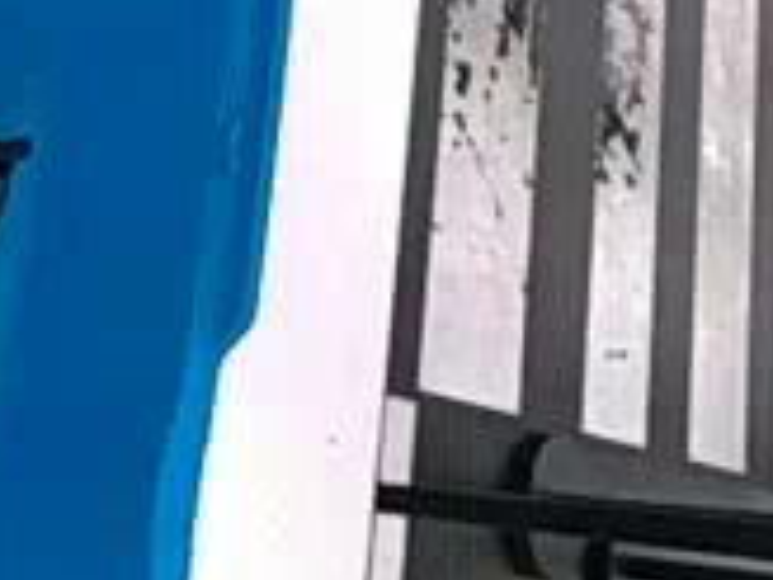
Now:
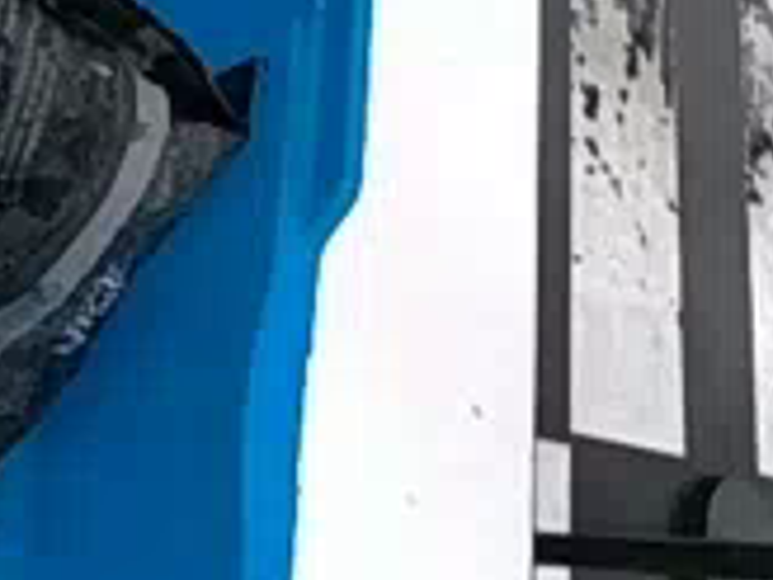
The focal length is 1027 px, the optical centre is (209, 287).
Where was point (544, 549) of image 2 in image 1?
[387, 501]
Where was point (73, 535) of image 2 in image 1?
[6, 578]
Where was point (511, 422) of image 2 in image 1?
[360, 450]
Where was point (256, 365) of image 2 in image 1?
[165, 460]
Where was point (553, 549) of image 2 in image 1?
[395, 499]
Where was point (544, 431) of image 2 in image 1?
[396, 391]
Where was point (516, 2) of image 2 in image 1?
[394, 81]
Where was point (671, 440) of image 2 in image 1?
[507, 399]
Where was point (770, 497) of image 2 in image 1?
[590, 452]
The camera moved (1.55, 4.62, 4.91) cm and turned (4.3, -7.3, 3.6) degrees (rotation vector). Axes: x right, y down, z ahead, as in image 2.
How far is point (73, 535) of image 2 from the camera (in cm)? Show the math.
In image 1: (6, 578)
Lens distortion: small
Without the rotation = (6, 578) rotated by (-4.3, 7.3, -3.6) degrees = (157, 666)
Disparity in y = 666 − 535 = 131 px
Pixels from centre = 666 − 287 = 379 px
Depth = (focal length × move down − pixels from centre × move ahead) ÷ disparity = (1027 × 4.62 − 379 × 4.91) ÷ 131 = (4744.74 − 1860.89) ÷ 131 = 2883.85 ÷ 131 = 22.0 cm
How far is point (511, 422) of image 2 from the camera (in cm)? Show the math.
In image 1: (360, 450)
Lens distortion: small
Without the rotation = (360, 450) rotated by (-4.3, 7.3, -3.6) degrees = (513, 521)
Disparity in y = 521 − 422 = 99 px
Pixels from centre = 521 − 287 = 234 px
Depth = (focal length × move down − pixels from centre × move ahead) ÷ disparity = (1027 × 4.62 − 234 × 4.91) ÷ 99 = (4744.74 − 1148.94) ÷ 99 = 3595.8 ÷ 99 = 36.3 cm
